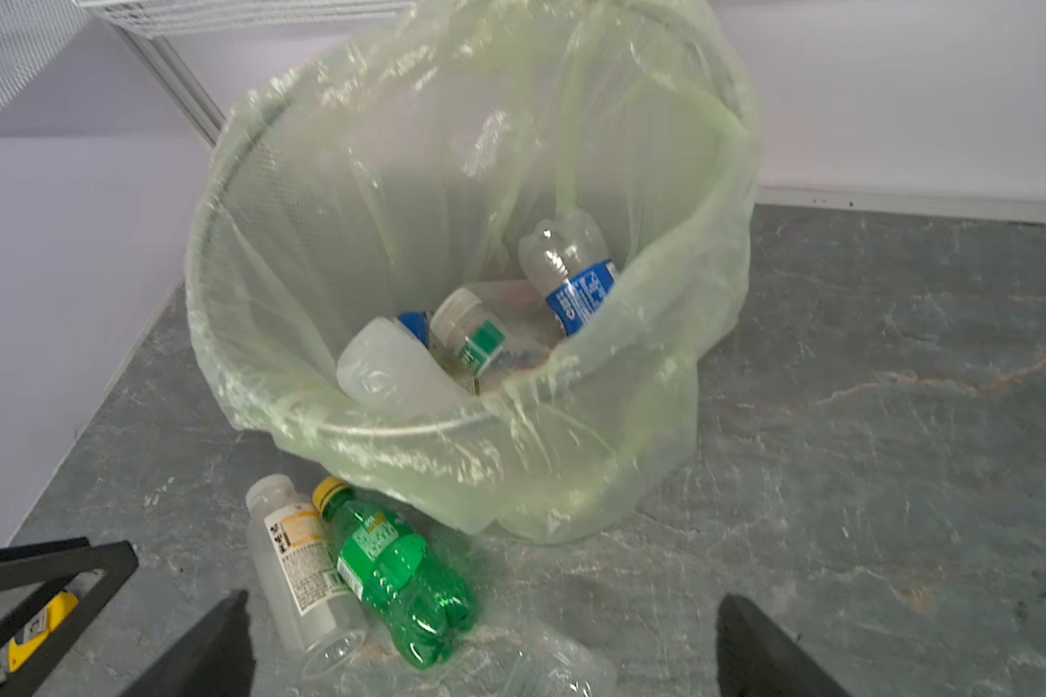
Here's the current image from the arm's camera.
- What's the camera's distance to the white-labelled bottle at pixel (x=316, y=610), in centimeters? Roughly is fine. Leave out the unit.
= 39
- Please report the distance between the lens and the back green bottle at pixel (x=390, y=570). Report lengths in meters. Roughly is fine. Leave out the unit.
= 0.39
